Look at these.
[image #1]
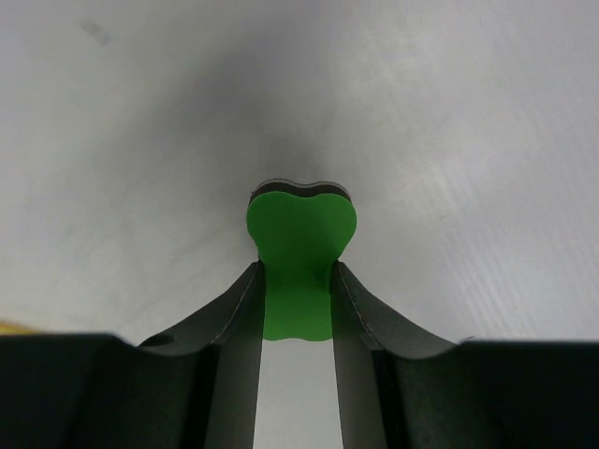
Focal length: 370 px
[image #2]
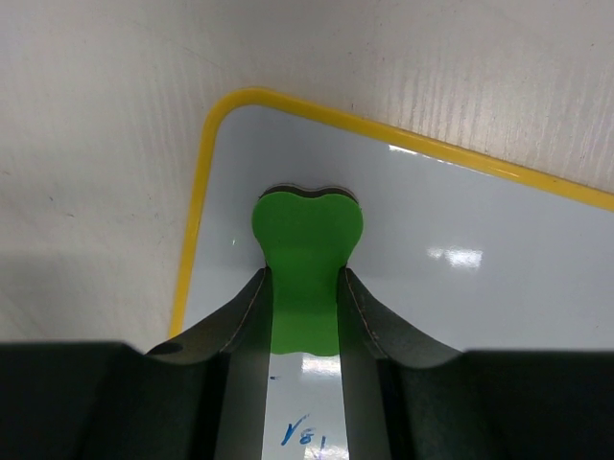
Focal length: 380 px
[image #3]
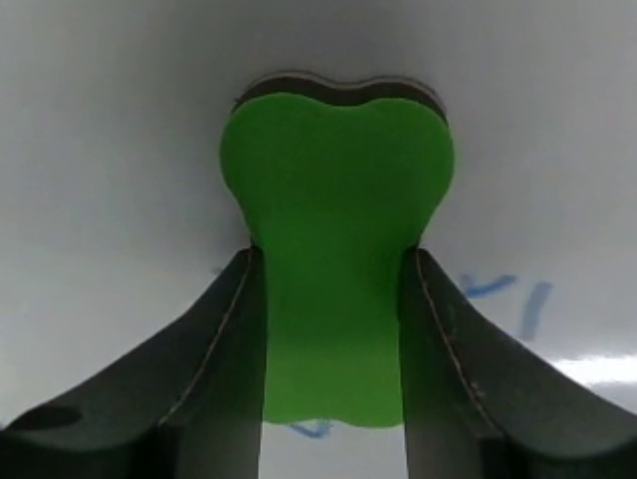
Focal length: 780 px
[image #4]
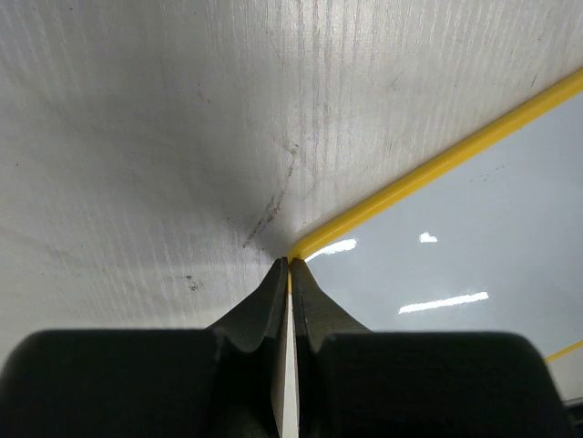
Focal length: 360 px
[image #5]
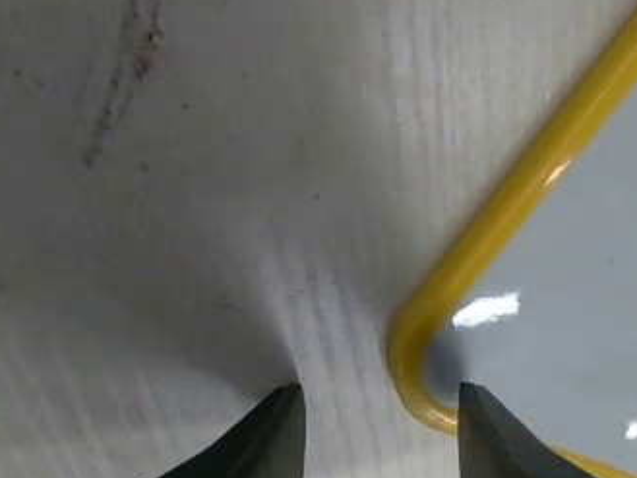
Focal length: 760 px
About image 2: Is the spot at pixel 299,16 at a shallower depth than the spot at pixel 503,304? Yep.
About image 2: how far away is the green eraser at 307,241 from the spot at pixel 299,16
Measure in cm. roughly 8.4 centimeters
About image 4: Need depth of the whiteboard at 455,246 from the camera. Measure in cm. Depth: 16.9 centimeters.
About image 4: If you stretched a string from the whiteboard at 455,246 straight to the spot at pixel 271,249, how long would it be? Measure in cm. Somewhere around 8.8 centimeters.
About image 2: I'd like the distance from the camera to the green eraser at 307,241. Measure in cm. Depth: 14.4 centimeters.
